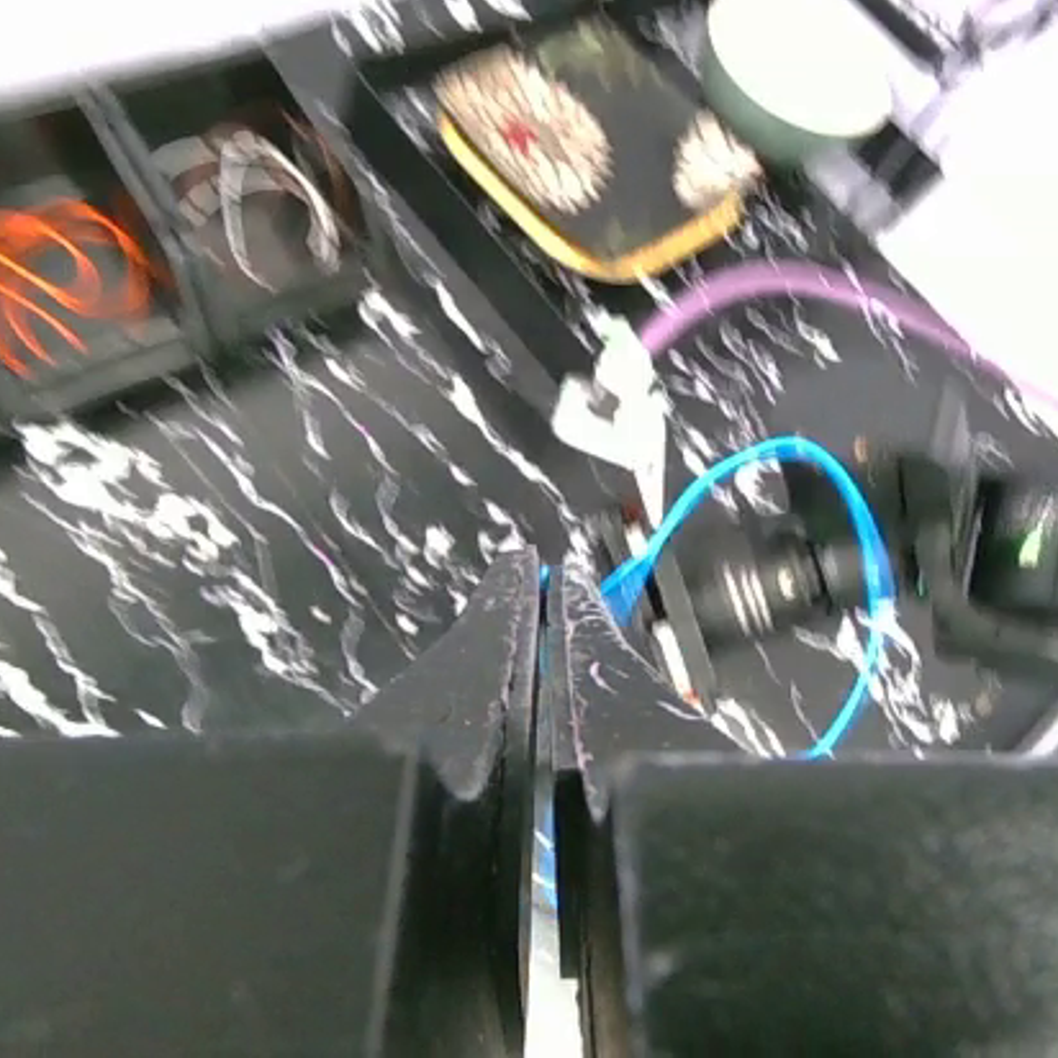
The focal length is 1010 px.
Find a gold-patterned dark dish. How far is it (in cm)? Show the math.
Position in the image: (607, 165)
Opposite edges: (494, 49), (698, 252)
Size in the image = √((698 − 494)² + (252 − 49)²) = 288 px
Physical size ≈ 21.8 cm
Distance from the camera = focal length × physical size ÷ size in the image = 1010 × 21.8 ÷ 288 = 76.5 cm
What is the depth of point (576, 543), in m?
0.629
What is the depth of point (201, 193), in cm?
66.9
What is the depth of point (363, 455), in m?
0.618
